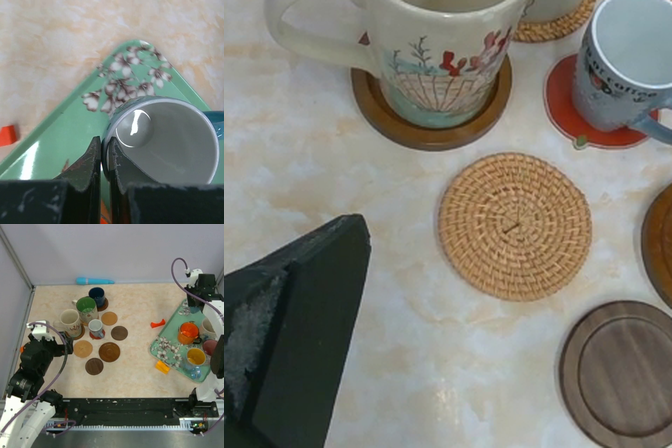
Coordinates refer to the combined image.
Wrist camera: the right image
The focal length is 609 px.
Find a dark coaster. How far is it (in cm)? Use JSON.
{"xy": [631, 377], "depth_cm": 37.0}
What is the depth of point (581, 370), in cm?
36.6
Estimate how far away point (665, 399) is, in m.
0.370
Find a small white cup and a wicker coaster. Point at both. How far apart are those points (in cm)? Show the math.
Small white cup: at (633, 57), depth ≈ 40.4 cm
Wicker coaster: at (513, 227), depth ≈ 39.3 cm
Offset across the image ≈ 13.7 cm
Depth offset = 40.4 − 39.3 = 1.1 cm
Total distance = √(offset across the image² + depth offset²) = √(13.7² + 1.1²) = 13.7 cm
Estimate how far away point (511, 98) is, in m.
0.434
